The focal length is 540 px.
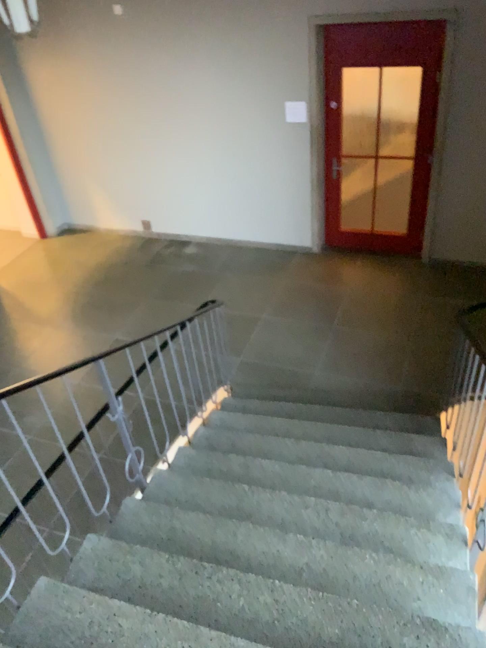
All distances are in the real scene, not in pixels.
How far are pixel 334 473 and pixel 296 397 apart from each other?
1.30m

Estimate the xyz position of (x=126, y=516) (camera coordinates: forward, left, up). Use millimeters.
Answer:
(2604, 553, -957)

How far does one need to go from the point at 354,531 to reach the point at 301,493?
0.39 m

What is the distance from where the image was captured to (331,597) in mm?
2098

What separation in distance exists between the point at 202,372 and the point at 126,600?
7.04 ft

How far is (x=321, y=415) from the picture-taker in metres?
4.02

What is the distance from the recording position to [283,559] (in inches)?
91.3

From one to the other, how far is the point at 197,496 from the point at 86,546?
687 millimetres

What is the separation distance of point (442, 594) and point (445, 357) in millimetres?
2625

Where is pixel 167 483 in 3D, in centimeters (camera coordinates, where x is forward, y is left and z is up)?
(294, 40, -90)

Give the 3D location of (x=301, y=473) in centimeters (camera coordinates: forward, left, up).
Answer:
(310, -34, -89)

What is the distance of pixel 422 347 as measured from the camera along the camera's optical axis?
15.9 feet

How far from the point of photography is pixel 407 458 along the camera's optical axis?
10.7 ft

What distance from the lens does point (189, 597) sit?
6.84 feet

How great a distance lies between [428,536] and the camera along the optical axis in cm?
253

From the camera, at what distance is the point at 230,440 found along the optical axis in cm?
355

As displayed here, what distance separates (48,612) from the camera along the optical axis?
6.35 feet
